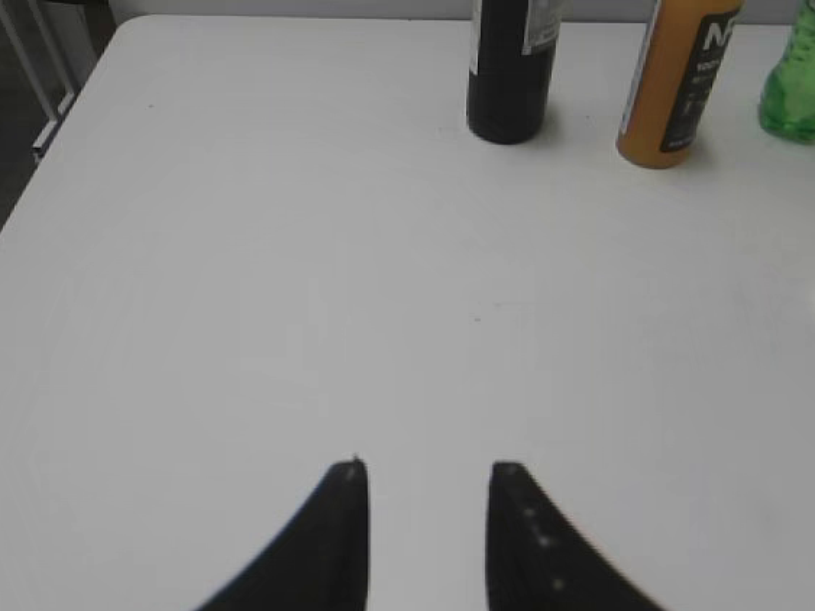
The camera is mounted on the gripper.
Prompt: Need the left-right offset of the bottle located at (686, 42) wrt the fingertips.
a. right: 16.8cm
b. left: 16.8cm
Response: a

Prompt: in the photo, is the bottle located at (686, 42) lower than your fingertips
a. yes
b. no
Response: b

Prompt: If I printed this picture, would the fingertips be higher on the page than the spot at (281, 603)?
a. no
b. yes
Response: b

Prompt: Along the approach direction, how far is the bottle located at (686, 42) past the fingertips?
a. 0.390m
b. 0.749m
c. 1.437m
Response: a

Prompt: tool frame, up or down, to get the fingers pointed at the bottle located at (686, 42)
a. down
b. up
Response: b

